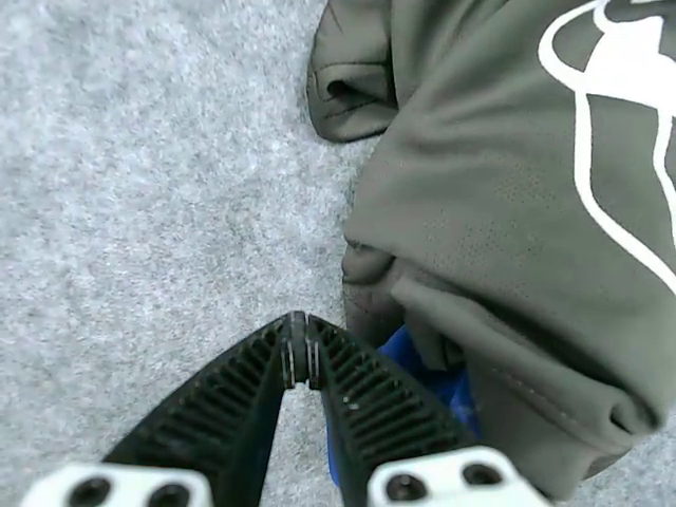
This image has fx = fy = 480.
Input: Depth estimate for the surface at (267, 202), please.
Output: About 171 mm.
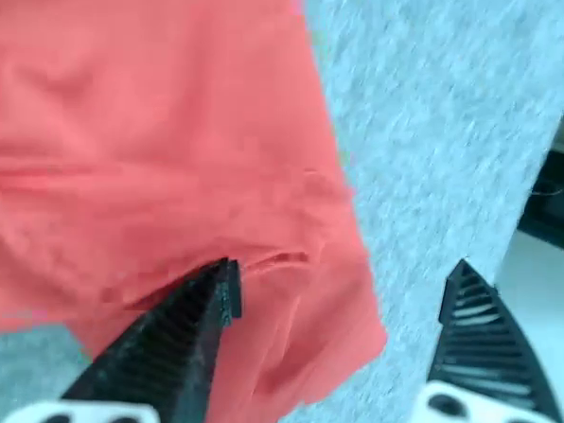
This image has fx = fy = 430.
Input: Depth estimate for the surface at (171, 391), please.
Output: About 82 mm.
